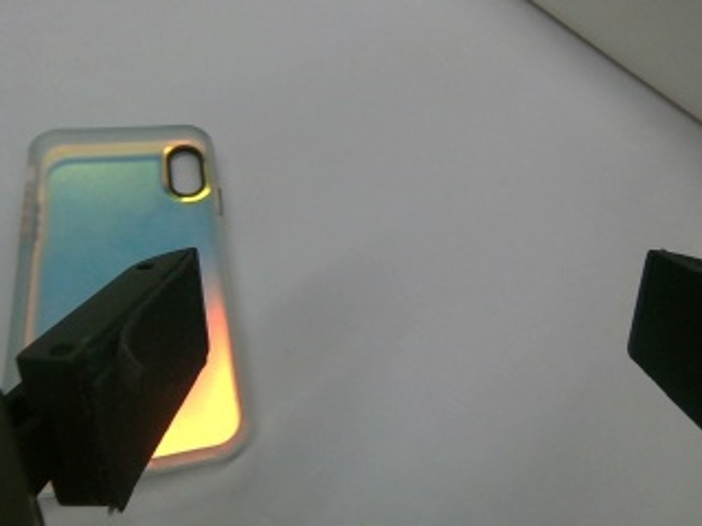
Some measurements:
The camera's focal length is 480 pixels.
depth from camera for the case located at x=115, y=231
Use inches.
The camera is 7.9 in from the case located at x=115, y=231.
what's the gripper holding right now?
nothing, it's open and empty
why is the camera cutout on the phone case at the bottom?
it's actually near the top right corner of the case, not the bottom.
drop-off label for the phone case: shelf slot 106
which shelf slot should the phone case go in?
slot 106
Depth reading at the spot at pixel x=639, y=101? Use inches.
Roughly 13.1 in from the viewpoint.
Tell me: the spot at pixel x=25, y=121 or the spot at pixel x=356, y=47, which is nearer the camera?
The spot at pixel x=25, y=121 is closer.
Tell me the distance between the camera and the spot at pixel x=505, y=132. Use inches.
The spot at pixel x=505, y=132 sits about 11.3 in away.
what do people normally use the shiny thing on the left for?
protecting a phone
